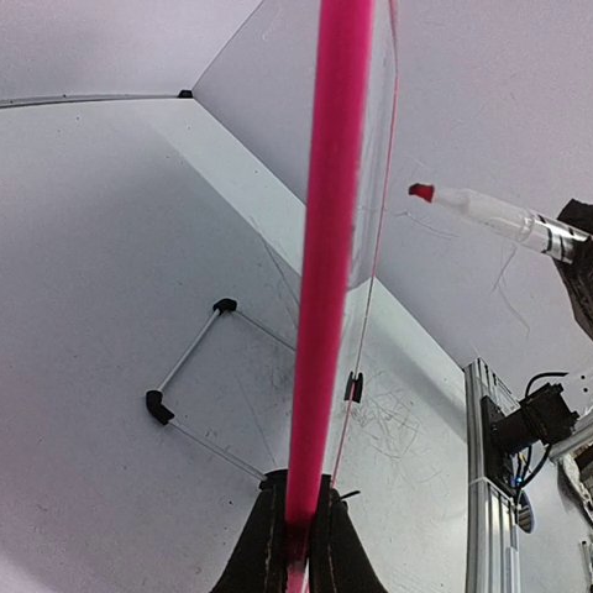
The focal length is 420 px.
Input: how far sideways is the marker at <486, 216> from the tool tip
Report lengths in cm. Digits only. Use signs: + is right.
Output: +4.3
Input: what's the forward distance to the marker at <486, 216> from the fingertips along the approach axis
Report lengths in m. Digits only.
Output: 0.028
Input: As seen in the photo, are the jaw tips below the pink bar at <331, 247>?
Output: yes
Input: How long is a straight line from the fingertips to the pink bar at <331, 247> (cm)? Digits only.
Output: 7.2
